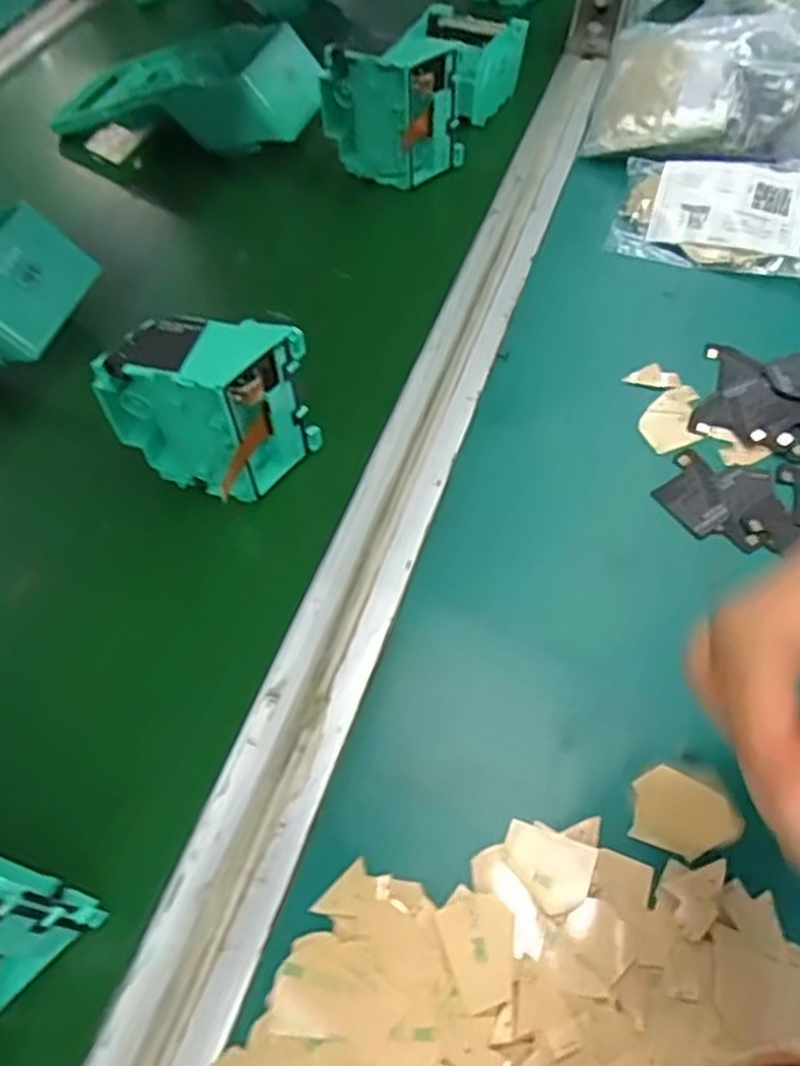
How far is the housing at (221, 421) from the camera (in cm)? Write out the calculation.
Edges: (101, 409), (308, 409)
Actual size ≈ 8.8 cm
Size in pixels = 308 − 101 = 207 px
Focal length ≈ 740 px
Depth = focal length × actual size ÷ size in pixels = 740 × 8.8 ÷ 207 = 31.5 cm
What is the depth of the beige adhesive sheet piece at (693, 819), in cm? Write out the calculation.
Edges: (630, 827), (744, 827)
Actual size ≈ 3.9 cm
Size in pixels = 744 − 630 = 114 px
Depth = focal length × actual size ÷ size in pixels = 740 × 3.9 ÷ 114 = 25.3 cm
